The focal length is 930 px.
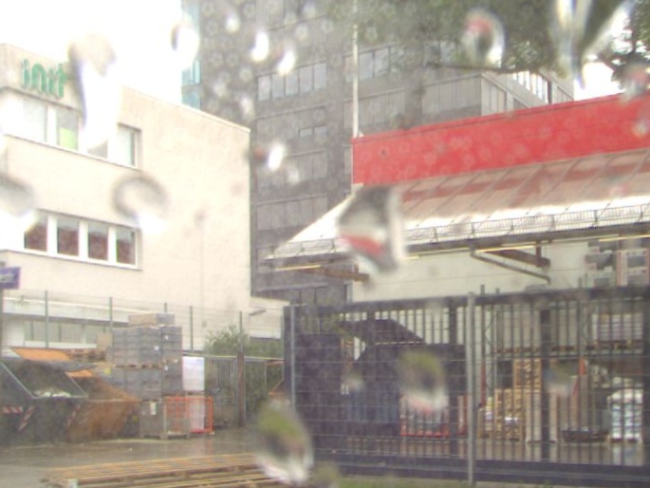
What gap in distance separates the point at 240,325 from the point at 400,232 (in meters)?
18.4

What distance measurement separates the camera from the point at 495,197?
2796cm

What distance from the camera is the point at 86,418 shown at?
79.5 feet

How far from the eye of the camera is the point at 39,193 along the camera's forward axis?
32529mm

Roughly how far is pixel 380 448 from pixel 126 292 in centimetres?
2419

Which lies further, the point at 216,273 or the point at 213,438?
the point at 216,273

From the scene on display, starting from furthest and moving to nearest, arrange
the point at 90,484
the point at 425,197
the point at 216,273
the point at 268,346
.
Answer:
the point at 216,273, the point at 268,346, the point at 425,197, the point at 90,484

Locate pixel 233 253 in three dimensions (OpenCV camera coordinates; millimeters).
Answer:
(-3917, 462, 40907)

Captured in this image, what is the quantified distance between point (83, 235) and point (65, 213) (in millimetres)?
1203

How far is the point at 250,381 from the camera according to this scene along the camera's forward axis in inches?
1402

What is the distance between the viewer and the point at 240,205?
41.5 m

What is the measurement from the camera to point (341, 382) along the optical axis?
13.4 metres

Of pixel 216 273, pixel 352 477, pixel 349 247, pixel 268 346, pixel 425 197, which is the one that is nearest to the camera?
pixel 352 477

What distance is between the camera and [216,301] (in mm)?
39591

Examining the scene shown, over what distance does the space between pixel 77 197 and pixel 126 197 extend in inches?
93.9

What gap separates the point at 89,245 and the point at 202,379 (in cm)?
903

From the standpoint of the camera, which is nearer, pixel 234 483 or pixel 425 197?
pixel 234 483

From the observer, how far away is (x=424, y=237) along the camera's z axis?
23389 millimetres

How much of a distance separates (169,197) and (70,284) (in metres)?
6.17

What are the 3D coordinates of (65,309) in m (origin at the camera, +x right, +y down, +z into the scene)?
(-8.93, 2.19, 32.39)

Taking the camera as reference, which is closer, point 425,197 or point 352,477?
point 352,477

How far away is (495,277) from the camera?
89.4 feet

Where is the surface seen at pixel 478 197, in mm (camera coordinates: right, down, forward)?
(4547, -1290, 27973)
